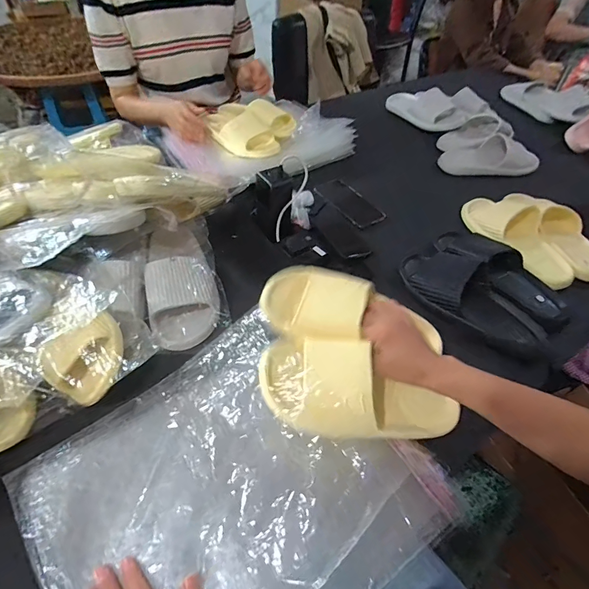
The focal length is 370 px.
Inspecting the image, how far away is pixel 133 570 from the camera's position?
362 millimetres

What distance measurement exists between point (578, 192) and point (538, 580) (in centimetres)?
100.2

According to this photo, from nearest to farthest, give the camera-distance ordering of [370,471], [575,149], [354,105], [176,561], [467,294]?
[176,561] → [370,471] → [467,294] → [575,149] → [354,105]

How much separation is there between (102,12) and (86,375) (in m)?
1.011

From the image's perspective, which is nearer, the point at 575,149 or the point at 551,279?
the point at 551,279

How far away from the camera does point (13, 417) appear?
1.445 ft

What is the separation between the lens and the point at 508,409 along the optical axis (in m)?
0.393

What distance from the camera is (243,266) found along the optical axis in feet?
2.192

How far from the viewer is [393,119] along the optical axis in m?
1.158

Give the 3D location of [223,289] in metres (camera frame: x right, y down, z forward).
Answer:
(-0.118, -0.008, 0.619)

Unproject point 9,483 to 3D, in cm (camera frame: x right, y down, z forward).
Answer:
(-31.0, 20.5, 40.1)

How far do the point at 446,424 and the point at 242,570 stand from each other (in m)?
0.280

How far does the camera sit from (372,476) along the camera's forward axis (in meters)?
0.424

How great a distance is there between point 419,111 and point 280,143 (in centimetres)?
50.7

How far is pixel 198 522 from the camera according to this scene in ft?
1.297

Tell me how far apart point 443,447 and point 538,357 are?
542mm

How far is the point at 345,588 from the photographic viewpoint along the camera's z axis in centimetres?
36.3

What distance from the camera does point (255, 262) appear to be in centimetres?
66.4

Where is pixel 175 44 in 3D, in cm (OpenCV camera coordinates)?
(-35.0, -73.9, 108.8)

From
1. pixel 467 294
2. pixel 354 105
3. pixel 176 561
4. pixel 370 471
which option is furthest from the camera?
pixel 354 105

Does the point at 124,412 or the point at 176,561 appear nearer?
the point at 176,561

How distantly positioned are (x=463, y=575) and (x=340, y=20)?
190.0cm
